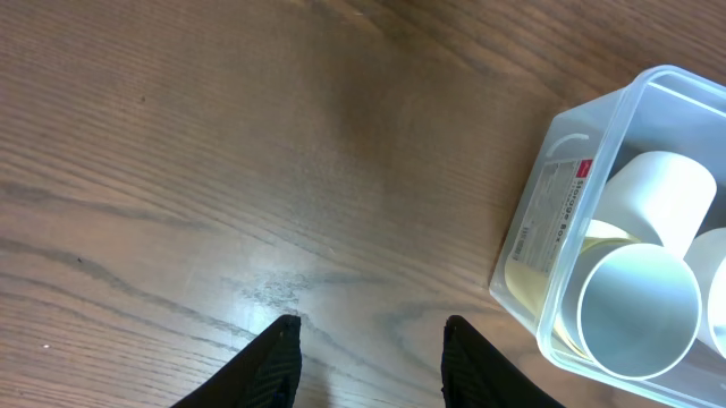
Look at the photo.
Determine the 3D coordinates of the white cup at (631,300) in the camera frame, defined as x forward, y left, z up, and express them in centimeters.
(22.0, -16.0, -5.6)
